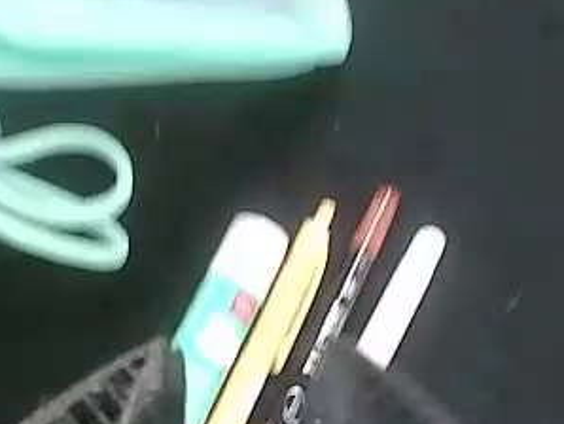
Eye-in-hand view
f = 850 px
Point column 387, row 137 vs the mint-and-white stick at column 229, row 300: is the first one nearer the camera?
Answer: no
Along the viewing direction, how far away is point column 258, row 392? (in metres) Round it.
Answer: 0.25 metres
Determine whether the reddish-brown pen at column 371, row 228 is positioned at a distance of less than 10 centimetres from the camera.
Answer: no
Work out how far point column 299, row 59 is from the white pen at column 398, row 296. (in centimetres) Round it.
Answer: 9 centimetres
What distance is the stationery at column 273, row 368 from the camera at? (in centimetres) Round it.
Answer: 26 centimetres
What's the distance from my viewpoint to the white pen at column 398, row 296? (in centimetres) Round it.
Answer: 28 centimetres
